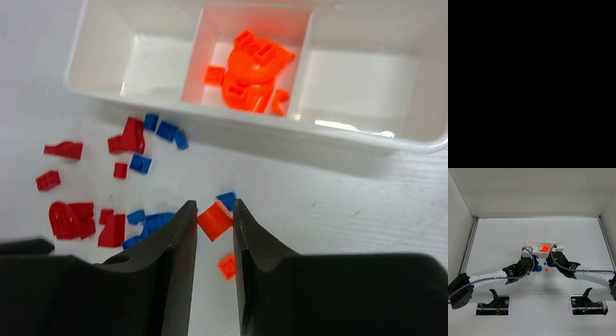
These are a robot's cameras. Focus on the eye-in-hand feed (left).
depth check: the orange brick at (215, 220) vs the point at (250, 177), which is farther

The point at (250, 177)

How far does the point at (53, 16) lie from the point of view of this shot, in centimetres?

~33.2 centimetres

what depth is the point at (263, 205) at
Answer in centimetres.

~23.3 centimetres

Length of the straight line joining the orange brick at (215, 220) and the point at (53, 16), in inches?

~13.9 inches

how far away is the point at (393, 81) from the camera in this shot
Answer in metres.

~0.208 metres

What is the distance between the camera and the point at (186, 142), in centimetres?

~25.3 centimetres

